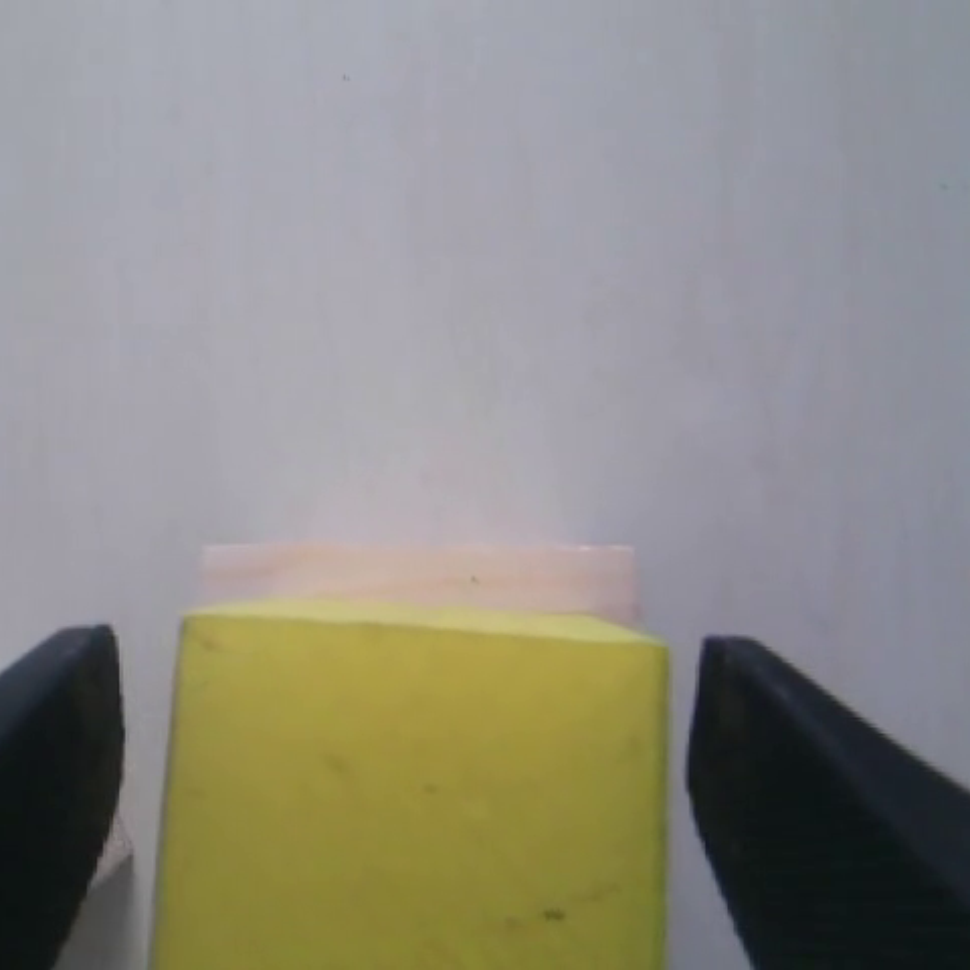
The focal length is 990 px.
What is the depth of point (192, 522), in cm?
26.1
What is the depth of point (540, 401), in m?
0.263
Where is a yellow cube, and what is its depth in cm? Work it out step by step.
Position in the image: (413, 787)
Endpoints: (168, 785), (665, 785)
Span in pixels = 665 − 168 = 497 px
Actual span ≈ 5.8 cm
Depth = focal length × actual span ÷ span in pixels = 990 × 5.8 ÷ 497 = 11.6 cm
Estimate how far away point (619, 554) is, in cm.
18.3
